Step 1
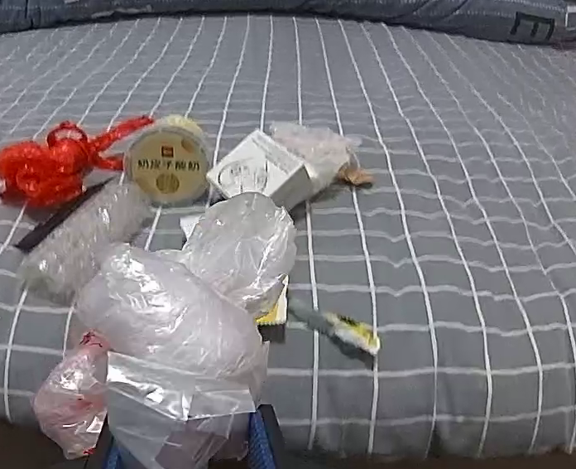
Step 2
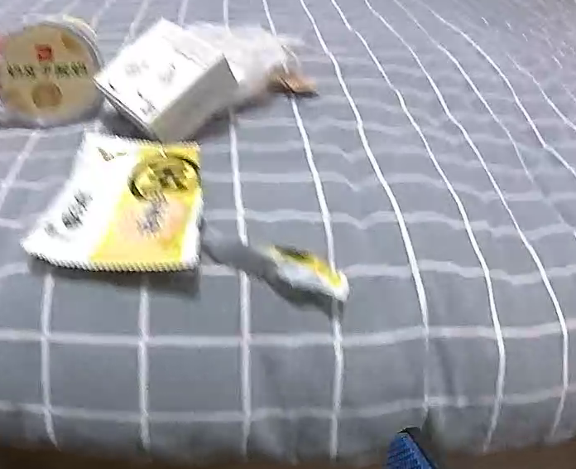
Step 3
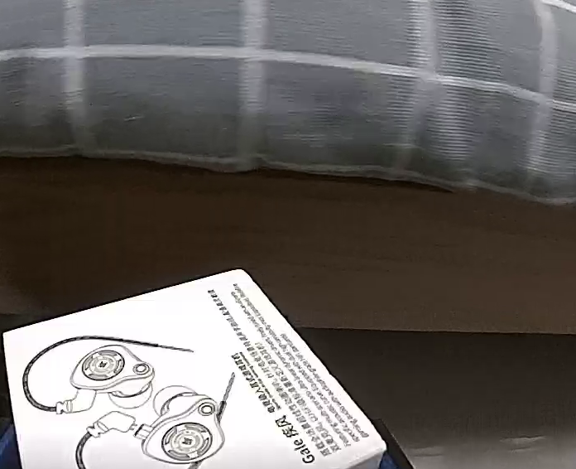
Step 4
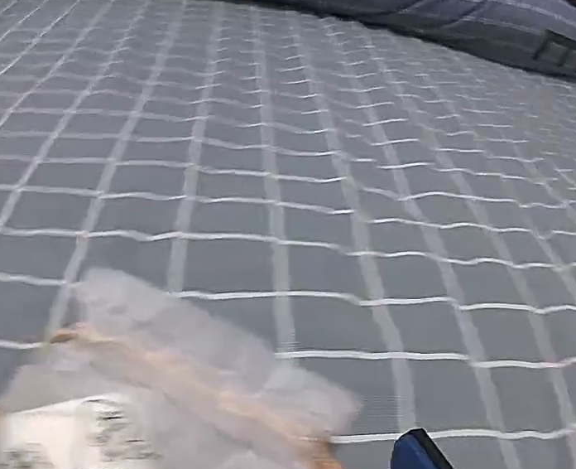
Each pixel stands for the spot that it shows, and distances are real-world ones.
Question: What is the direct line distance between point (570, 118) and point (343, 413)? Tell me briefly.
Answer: Straight line: 25.2 inches.

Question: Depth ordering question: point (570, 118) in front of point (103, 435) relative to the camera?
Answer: no

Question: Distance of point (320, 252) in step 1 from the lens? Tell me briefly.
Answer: Somewhere near 17.7 inches.

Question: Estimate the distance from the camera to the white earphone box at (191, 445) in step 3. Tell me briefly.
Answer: About 3.6 inches from the camera.

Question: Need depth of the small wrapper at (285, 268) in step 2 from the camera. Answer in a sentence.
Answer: The depth is 9.7 inches.

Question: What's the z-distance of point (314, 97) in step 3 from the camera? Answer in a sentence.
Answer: That's 5.5 inches.

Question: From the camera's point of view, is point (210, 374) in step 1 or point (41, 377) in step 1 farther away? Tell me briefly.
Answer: Looks like point (41, 377) in step 1.

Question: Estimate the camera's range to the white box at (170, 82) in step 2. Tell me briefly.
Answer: 12.4 inches from the camera.

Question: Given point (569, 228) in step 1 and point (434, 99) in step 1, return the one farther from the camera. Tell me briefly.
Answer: Point (434, 99) in step 1.

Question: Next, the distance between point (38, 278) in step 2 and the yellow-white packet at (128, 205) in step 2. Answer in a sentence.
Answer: I'd say 2.5 inches.

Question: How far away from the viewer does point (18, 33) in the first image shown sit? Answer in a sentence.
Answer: Point (18, 33) in the first image shown sits about 41.4 inches away.

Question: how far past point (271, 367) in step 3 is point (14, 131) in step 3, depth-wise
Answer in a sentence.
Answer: Point (14, 131) in step 3 is farther by 1.3 inches.

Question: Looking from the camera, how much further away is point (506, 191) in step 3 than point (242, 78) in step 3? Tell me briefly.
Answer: Estimated 1.5 inches.

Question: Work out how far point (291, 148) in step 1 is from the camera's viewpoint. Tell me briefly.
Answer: Roughly 21.1 inches from the viewpoint.

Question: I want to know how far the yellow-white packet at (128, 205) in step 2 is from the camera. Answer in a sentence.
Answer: I'd estimate 10.6 inches.

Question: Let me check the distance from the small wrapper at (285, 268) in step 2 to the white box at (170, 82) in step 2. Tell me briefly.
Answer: Approximately 6.0 inches.

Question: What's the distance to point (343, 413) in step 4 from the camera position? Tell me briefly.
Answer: Approximately 6.2 inches.

